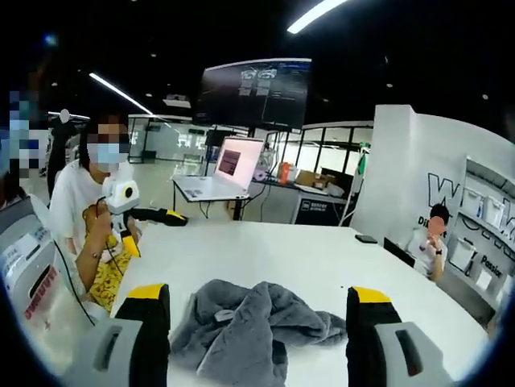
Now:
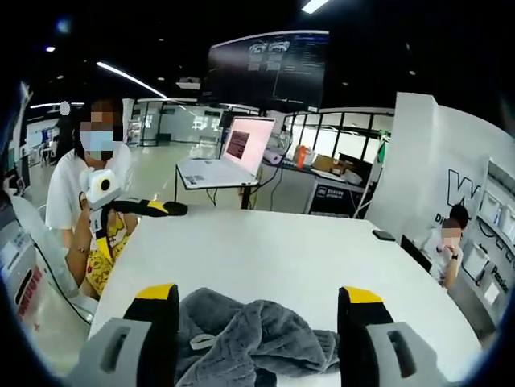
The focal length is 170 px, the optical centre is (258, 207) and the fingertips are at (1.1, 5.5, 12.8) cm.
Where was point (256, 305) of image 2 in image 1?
[263, 283]
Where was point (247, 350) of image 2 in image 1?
[263, 313]
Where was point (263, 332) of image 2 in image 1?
[272, 302]
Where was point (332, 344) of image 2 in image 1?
[328, 320]
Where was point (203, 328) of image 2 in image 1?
[222, 306]
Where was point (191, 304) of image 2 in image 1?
[209, 290]
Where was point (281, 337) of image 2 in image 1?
[285, 309]
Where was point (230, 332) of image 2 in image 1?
[246, 304]
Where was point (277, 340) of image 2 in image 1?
[282, 311]
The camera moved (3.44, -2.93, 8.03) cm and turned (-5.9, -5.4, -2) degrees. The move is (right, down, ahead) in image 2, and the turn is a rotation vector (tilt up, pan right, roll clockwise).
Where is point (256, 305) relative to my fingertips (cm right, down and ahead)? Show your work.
Same point in image 1: (263, 283)
Lens distortion: too large to triangulate
Depth ≈ 20.8 cm
Right of the camera ≈ -0.4 cm
Down from the camera ≈ 13.6 cm
From the fingertips = (right, down, depth) - fingertips = (-0.4, 13.6, 20.8) - (1.1, 5.5, 12.8) = (-1.5, 8.1, 8.0) cm
Between the fingers? no
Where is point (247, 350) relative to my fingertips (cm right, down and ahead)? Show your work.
Same point in image 1: (263, 313)
Lens distortion: too large to triangulate
Depth ≈ 13.7 cm
Right of the camera ≈ -1.2 cm
Down from the camera ≈ 15.7 cm
From the fingertips = (right, down, depth) - fingertips = (-1.2, 15.7, 13.7) - (1.1, 5.5, 12.8) = (-2.3, 10.2, 0.9) cm
Between the fingers? no
